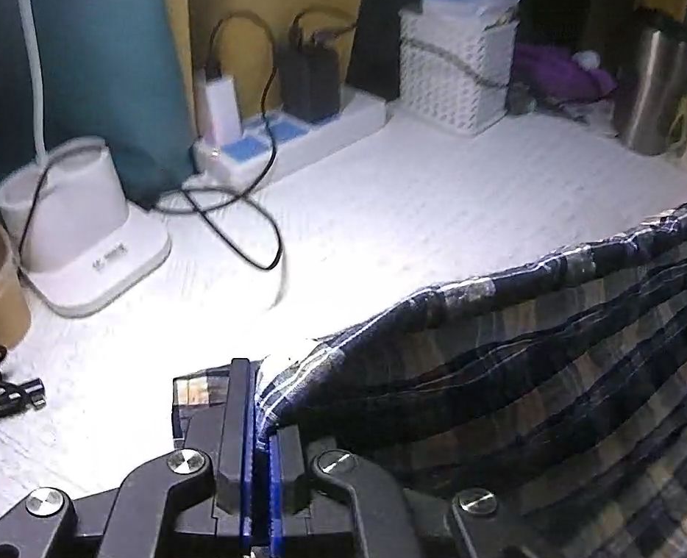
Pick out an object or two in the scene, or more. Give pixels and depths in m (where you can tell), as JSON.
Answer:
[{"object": "white table cover", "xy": [395, 206], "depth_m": 0.357}, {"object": "pants", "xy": [593, 383]}]

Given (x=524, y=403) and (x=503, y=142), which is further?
(x=503, y=142)

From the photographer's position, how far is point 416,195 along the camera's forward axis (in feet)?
1.205

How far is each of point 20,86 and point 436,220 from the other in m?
0.314

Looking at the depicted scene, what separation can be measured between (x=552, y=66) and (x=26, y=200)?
0.558 metres

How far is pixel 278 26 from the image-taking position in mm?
346

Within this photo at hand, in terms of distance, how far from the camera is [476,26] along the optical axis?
0.357 metres

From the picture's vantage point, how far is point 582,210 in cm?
36.5

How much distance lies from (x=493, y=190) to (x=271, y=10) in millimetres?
245

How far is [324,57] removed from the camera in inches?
14.19

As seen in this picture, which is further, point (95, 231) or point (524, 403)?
point (95, 231)

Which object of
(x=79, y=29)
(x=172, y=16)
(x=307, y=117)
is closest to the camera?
(x=79, y=29)

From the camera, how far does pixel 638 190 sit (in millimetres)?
394

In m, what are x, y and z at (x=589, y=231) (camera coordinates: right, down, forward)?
(0.213, -0.037, 0.346)

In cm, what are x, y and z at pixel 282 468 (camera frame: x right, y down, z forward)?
(-1.0, 3.5, 7.9)

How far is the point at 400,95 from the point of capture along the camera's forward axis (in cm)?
46.6

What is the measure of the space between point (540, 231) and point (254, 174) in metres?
0.239

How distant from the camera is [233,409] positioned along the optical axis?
9.5cm
